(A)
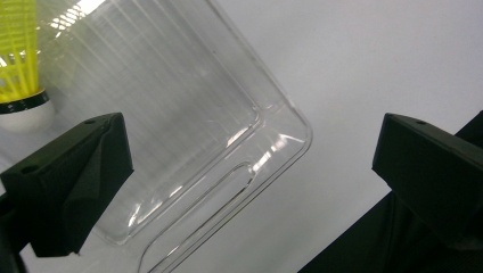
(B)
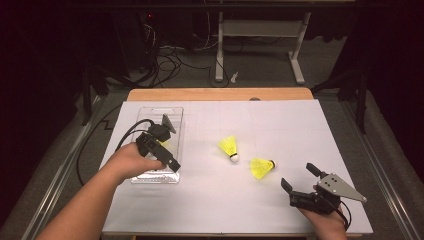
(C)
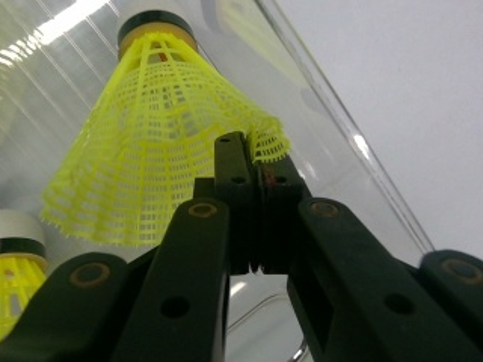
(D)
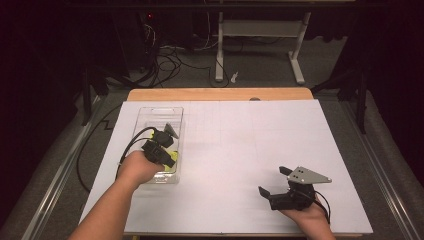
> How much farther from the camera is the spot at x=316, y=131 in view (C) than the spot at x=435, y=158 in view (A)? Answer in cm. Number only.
8.0
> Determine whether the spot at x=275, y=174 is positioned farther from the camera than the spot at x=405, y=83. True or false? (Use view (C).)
false
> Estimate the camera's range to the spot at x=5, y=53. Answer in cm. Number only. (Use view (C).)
11.9
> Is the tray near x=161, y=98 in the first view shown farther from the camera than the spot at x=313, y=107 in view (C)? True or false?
true
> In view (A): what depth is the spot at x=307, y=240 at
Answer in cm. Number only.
22.4
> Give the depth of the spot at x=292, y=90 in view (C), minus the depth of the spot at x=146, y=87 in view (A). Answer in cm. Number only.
-2.4
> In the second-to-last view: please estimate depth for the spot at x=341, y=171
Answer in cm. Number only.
15.5
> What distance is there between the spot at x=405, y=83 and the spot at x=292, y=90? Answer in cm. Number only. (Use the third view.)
5.5
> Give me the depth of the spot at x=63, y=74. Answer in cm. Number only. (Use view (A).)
15.6
